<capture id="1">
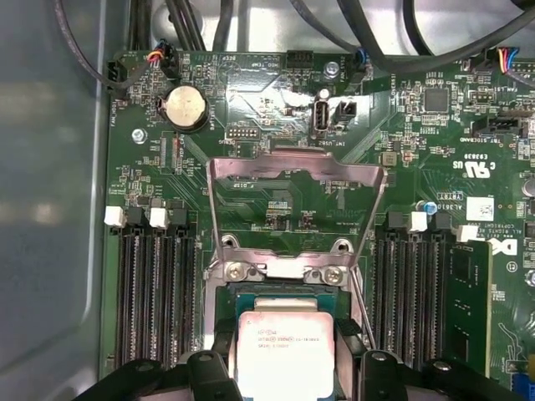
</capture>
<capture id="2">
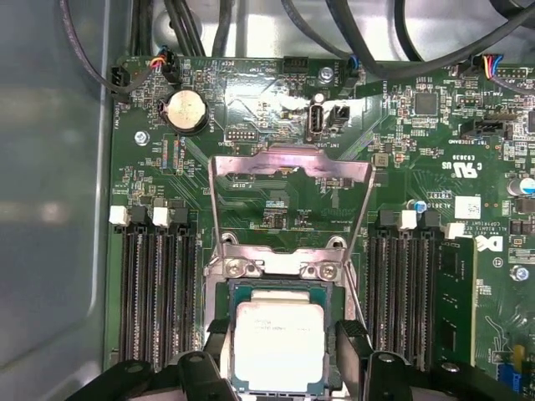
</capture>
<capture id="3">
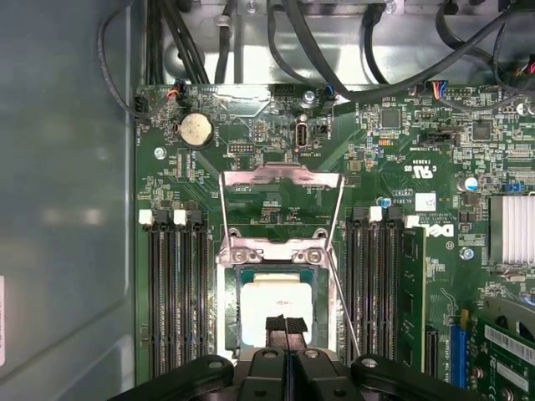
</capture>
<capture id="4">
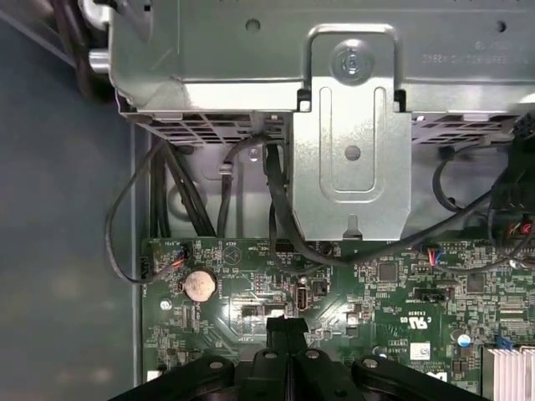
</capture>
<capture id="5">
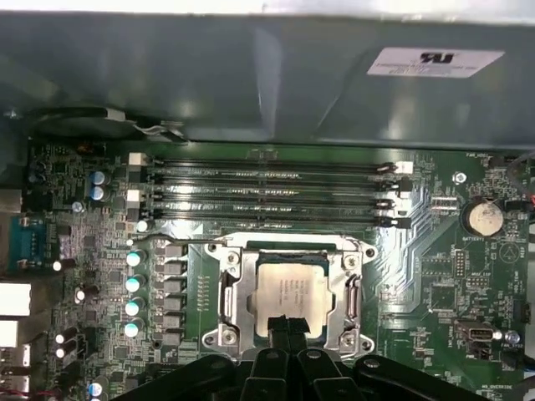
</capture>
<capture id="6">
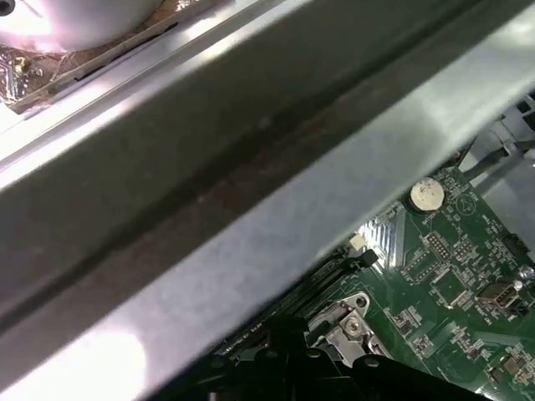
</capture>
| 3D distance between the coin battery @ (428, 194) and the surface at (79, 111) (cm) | 21 |
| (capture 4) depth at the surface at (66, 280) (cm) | 15 |
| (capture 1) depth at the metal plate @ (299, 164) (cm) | 16 |
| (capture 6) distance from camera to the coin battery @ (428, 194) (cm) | 19 |
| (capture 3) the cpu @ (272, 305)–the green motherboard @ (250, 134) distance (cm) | 11 |
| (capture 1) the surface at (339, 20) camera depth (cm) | 18 |
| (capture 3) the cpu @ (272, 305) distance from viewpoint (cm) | 21 |
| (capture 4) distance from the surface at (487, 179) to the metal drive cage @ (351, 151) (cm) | 15 |
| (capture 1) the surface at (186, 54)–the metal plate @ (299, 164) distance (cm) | 8 |
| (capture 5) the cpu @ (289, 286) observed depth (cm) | 19 |
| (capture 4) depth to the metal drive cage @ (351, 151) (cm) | 14 |
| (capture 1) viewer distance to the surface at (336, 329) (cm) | 14 |
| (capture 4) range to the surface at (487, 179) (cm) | 23 |
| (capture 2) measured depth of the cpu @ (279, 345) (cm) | 16 |
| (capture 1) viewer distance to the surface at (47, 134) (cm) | 13 |
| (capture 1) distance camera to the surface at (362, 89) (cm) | 16 |
